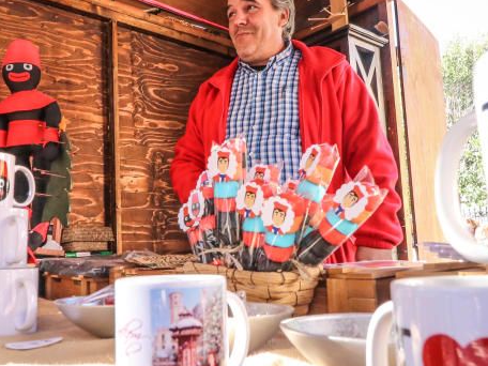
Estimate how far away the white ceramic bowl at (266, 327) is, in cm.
60.7
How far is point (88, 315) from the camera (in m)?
0.689
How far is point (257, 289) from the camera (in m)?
0.732
